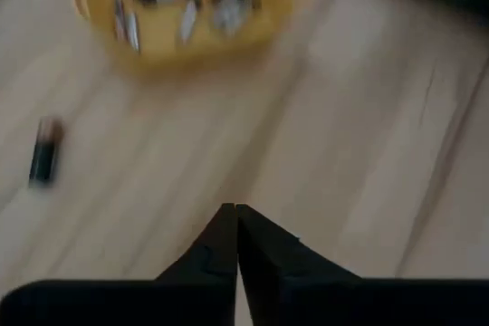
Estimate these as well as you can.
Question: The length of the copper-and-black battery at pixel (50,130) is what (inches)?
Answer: 1.9 inches end to end.

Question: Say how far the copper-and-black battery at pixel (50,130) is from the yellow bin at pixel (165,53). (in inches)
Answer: Straight line: 3.8 inches.

